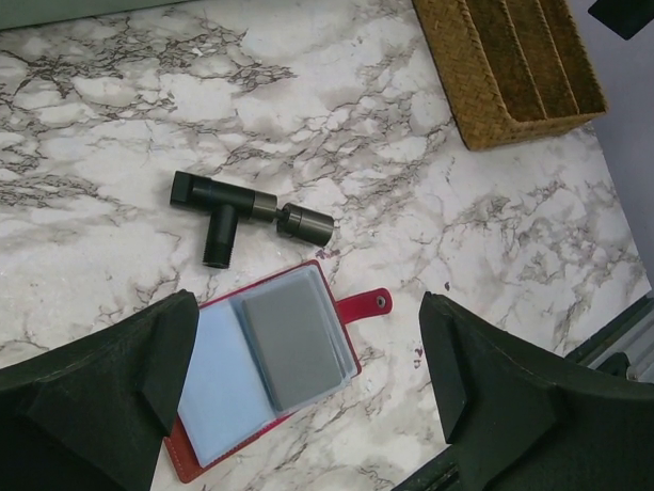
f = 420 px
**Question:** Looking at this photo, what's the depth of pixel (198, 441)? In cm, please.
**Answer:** It's about 27.1 centimetres away.

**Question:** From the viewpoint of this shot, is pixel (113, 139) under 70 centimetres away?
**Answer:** Yes

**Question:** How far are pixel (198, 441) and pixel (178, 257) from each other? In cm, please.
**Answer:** Roughly 12.5 centimetres.

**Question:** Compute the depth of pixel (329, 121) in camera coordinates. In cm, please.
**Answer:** 40.1 centimetres, roughly.

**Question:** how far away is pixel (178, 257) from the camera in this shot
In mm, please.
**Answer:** 301 millimetres.

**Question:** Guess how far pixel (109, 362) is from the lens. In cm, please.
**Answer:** Its depth is about 8.9 centimetres.

